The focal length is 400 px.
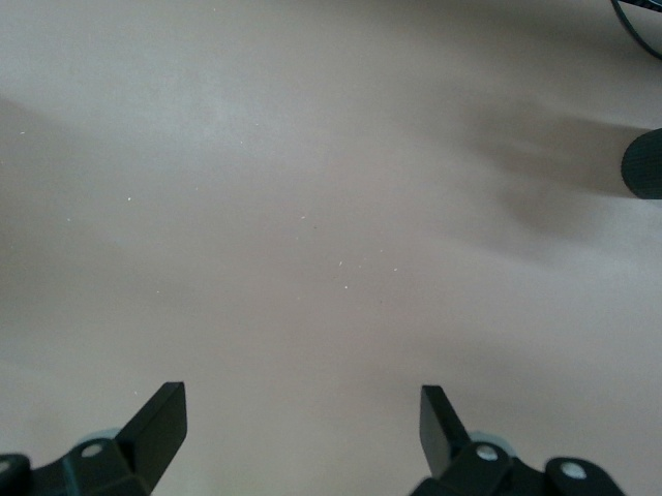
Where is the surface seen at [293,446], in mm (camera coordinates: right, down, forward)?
(-64, 314, 633)

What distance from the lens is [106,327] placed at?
0.628 meters

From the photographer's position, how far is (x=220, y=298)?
61.3 cm

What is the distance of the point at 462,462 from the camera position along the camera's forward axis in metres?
0.102

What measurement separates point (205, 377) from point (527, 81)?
0.649 metres

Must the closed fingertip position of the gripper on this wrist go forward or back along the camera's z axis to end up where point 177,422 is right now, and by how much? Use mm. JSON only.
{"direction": "back", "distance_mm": 18}

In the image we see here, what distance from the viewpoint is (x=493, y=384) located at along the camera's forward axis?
1.982 ft

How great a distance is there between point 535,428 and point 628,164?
407 millimetres

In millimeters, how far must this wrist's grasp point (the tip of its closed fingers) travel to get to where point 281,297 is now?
449

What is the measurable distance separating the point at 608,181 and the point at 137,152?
68.8cm

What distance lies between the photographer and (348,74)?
56.8 cm

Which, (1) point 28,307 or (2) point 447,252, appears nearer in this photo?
(2) point 447,252

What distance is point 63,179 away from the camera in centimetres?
60.6

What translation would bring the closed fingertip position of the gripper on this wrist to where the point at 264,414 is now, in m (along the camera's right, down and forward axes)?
(-0.099, 0.202, 0.466)

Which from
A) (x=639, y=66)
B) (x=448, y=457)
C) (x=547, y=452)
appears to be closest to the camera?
(x=448, y=457)

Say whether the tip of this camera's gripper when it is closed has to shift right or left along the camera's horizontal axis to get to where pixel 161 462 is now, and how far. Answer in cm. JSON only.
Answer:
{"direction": "left", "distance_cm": 4.4}

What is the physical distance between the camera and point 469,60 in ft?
1.828

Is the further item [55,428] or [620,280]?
[55,428]

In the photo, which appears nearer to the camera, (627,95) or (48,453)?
(627,95)

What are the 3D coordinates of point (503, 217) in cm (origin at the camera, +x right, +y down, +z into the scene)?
(24.5, -4.7, 57.7)

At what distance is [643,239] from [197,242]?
2.144ft

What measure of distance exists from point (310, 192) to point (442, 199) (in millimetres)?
191

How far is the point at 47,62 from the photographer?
1.932 feet

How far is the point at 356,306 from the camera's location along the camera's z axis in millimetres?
603

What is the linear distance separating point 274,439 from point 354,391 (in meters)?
0.152

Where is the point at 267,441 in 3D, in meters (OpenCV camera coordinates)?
(-0.106, 0.307, 0.634)

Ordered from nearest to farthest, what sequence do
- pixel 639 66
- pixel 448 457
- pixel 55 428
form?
pixel 448 457, pixel 639 66, pixel 55 428
